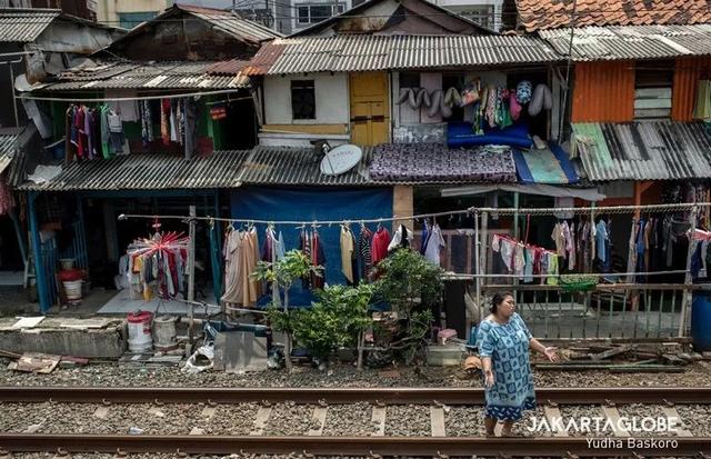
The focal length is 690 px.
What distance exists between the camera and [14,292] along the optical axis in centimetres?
1716

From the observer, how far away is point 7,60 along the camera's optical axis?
16.2 meters

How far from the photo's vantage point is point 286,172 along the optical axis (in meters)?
14.9

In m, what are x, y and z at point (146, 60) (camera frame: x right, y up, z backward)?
(-6.01, 4.85, -19.78)

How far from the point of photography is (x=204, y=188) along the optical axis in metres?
14.8

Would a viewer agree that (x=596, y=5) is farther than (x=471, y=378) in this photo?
Yes

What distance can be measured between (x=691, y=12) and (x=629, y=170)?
5.77m

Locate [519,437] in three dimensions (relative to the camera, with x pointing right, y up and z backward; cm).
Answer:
(198, -252, -834)

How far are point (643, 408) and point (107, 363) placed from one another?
29.3 ft

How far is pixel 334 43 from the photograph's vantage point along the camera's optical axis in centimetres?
1695

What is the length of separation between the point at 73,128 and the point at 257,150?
4159 mm

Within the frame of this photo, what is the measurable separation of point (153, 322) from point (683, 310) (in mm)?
9345

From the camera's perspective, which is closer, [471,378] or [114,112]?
[471,378]

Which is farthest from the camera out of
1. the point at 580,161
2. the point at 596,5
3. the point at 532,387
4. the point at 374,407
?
the point at 596,5

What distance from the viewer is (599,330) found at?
42.1 feet

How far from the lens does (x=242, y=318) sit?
47.4 ft

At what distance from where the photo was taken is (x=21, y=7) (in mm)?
21266

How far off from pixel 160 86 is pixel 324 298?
697 centimetres

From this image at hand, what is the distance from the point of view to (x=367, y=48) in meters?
16.4

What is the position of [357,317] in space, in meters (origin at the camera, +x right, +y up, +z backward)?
(0.03, -1.46, -11.45)

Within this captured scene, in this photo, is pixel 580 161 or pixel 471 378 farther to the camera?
pixel 580 161

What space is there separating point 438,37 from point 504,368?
11.7 m

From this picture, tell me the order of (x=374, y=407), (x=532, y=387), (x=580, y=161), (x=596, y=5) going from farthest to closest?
1. (x=596, y=5)
2. (x=580, y=161)
3. (x=374, y=407)
4. (x=532, y=387)
